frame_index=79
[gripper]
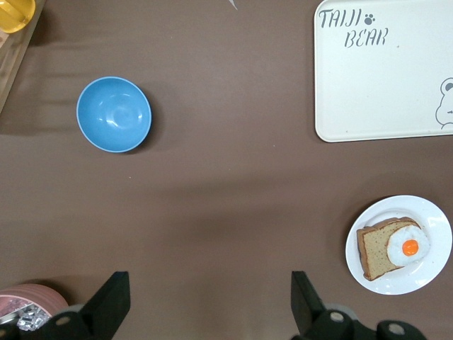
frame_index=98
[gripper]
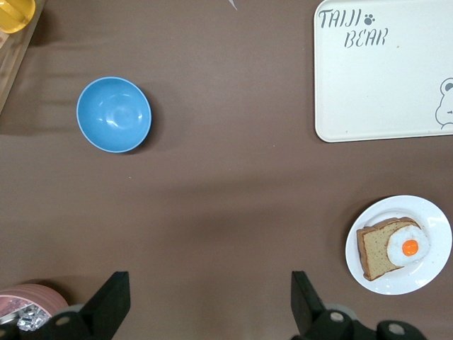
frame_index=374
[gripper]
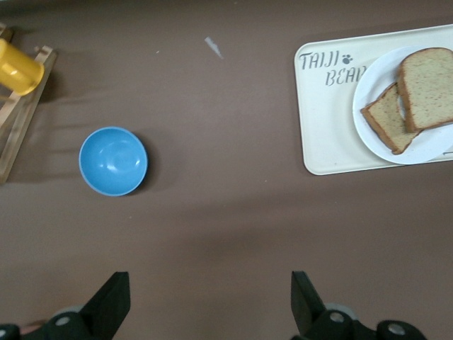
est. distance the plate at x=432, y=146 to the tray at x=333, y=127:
19.4 centimeters
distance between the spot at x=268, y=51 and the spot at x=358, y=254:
46.0 centimeters
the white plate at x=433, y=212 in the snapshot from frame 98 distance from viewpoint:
55.5 centimeters
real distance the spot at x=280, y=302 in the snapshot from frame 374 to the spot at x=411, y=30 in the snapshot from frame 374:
61.7 centimeters
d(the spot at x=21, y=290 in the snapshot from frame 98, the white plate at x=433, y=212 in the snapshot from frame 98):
85.3 centimeters
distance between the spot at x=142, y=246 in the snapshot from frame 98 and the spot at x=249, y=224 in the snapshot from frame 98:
23.6 centimeters
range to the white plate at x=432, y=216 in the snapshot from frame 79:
55.8 centimeters
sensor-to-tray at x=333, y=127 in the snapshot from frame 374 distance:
56.0 centimeters
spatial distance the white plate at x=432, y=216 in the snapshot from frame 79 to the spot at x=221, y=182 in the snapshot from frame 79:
43.7 centimeters
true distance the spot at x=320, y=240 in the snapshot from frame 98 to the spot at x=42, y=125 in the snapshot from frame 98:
61.8 centimeters
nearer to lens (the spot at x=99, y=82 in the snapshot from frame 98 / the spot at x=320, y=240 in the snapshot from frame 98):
the spot at x=99, y=82 in the snapshot from frame 98
